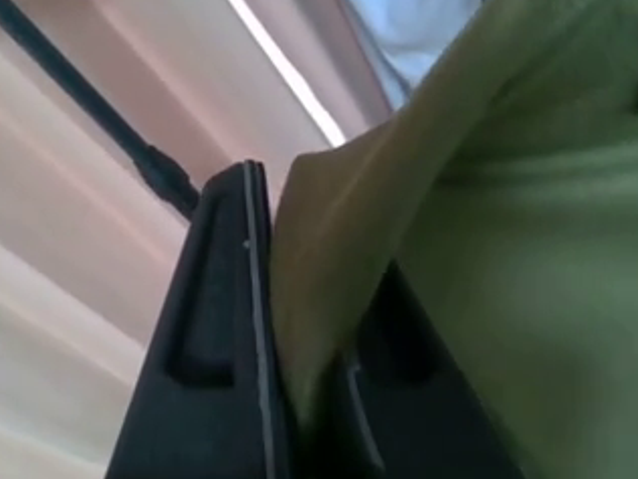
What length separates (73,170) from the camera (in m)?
0.77

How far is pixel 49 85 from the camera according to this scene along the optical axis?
2.131ft

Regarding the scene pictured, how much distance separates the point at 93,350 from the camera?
950mm

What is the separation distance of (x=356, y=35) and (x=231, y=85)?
0.16 m

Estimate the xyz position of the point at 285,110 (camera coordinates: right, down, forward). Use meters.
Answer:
(-0.044, -0.160, 0.812)

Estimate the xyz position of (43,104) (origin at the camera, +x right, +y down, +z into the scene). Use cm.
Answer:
(-30.0, -14.8, 68.0)

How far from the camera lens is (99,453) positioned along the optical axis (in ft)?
3.63

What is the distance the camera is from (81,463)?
1.11 m

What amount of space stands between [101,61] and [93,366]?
1.613 feet

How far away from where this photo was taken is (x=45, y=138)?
2.366ft

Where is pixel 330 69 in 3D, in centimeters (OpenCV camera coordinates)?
(1.0, -20.0, 77.7)

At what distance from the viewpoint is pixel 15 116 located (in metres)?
0.69

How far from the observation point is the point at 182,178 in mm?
588

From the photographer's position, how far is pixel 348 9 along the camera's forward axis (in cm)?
73.9

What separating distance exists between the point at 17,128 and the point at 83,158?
84 mm
